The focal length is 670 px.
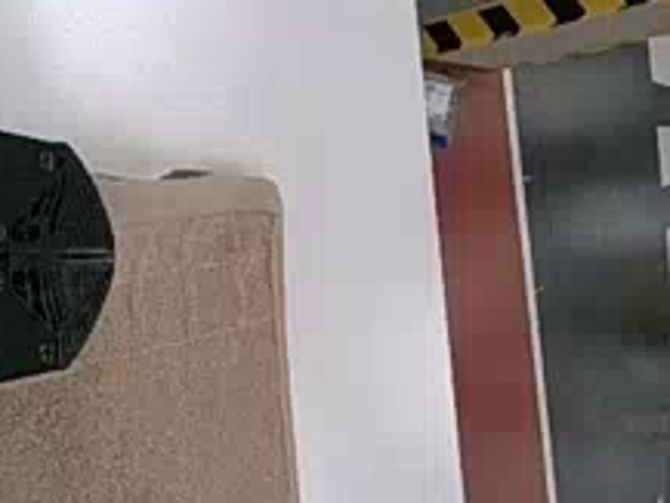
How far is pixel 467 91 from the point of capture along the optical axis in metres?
2.552

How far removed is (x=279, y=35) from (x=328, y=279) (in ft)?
0.448

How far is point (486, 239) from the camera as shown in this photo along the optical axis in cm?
261.9

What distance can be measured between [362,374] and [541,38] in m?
2.090

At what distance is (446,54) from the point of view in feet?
7.128

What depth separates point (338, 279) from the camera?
0.391 metres

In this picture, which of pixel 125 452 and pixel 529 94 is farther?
pixel 529 94

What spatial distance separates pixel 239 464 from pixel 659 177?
20.934ft

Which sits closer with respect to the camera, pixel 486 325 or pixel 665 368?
pixel 486 325

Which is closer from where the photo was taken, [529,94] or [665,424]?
[529,94]

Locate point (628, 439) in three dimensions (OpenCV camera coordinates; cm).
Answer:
(195.3, 125.5, 441.6)

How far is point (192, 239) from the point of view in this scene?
283 mm

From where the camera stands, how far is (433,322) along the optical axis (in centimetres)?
48.3

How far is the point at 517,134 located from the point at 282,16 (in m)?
2.779

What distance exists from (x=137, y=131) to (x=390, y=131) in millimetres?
207

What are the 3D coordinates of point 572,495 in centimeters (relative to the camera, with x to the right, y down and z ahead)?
(120.1, 123.3, 334.9)

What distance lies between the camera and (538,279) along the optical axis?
3102mm

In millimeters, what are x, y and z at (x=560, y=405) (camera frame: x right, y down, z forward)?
(1112, 762, 3282)

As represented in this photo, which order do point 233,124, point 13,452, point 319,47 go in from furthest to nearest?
point 319,47 → point 233,124 → point 13,452

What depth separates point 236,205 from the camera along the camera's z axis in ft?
0.985

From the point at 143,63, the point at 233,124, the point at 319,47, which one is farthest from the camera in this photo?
the point at 319,47

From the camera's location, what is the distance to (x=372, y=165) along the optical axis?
426mm

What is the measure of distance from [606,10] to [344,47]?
5.600 feet
